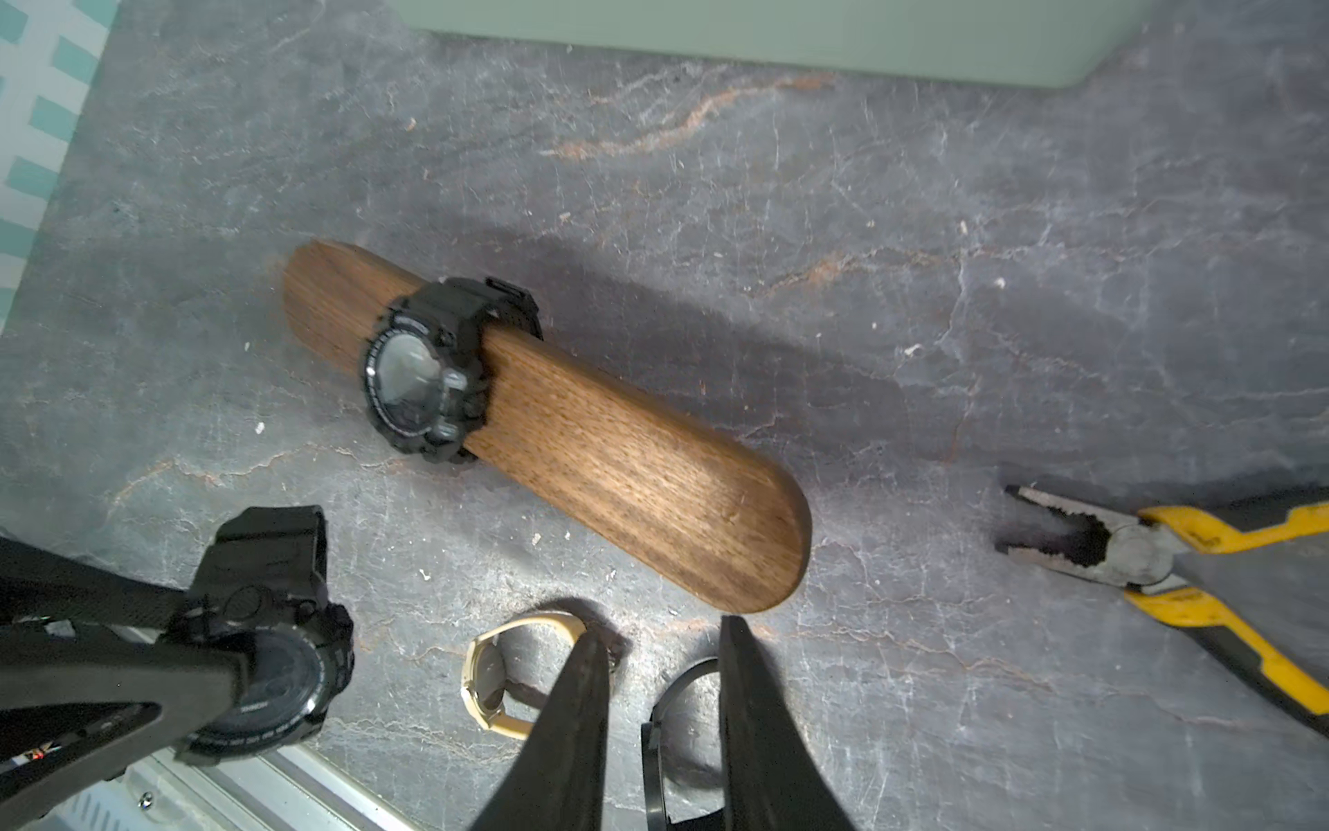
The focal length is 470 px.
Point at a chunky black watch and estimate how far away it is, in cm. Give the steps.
Location: (422, 370)
Edges: (379, 321), (487, 385)
Span in the image = √((487 - 379)² + (385 - 321)²) = 126 px
Physical span ≈ 4.8 cm
Distance from the camera = focal length × physical span / span in the image = 470 × 4.8 / 126 = 17.9 cm
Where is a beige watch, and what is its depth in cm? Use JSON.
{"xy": [482, 670], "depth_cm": 23.8}
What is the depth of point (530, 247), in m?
0.29
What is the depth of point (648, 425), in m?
0.17
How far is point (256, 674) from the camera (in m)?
0.14
